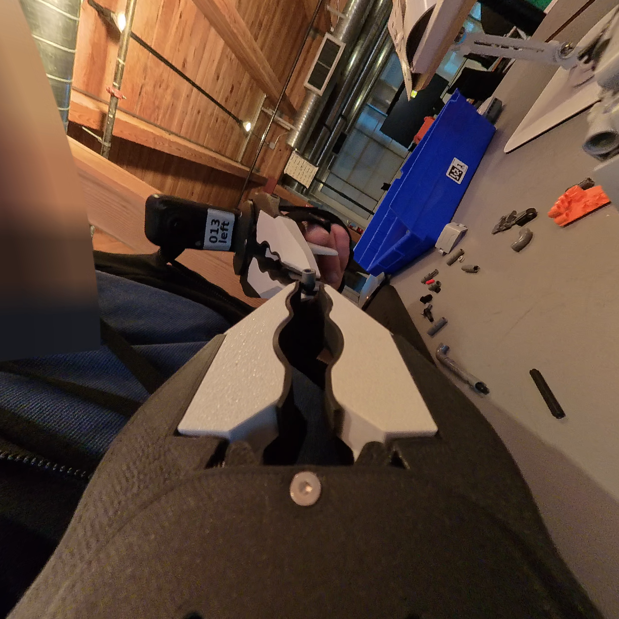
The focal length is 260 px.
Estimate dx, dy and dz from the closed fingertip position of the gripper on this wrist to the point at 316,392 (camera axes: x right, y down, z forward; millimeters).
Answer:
(9, 119, 172)

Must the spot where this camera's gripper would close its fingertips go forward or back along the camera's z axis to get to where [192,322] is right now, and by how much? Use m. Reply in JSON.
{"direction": "forward", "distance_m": 0.146}

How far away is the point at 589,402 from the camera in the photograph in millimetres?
123

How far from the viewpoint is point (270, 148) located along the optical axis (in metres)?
4.98

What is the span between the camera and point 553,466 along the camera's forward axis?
12.2 centimetres

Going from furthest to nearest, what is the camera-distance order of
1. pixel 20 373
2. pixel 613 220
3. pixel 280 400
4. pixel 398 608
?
pixel 20 373 > pixel 613 220 > pixel 280 400 > pixel 398 608

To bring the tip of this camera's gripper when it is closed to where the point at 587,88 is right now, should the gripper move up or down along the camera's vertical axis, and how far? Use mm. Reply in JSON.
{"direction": "up", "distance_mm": 211}

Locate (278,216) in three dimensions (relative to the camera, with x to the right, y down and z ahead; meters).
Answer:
(-0.023, -0.068, 0.190)

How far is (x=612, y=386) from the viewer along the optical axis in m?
0.12

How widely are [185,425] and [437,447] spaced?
0.199ft

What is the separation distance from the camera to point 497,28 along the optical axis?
2190mm

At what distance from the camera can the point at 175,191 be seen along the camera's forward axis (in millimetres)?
3553

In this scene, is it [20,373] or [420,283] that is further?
[420,283]

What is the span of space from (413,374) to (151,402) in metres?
0.07

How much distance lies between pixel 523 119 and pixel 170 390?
0.55 m

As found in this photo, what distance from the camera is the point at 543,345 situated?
160 millimetres

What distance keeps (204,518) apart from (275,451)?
0.20 metres

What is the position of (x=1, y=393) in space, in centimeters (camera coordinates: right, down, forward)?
(-21.0, 5.7, 17.7)

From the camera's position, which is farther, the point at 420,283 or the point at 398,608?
the point at 420,283

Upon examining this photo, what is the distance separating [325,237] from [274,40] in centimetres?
511.5

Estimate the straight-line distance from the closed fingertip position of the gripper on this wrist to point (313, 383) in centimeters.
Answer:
23.4

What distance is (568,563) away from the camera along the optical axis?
10.1 cm

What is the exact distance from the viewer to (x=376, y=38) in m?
4.58

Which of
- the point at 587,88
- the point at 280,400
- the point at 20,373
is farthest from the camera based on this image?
the point at 587,88

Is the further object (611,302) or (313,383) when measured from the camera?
(313,383)

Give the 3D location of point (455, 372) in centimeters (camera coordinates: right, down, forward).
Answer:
(12.0, 5.2, 21.3)

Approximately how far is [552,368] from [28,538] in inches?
12.01
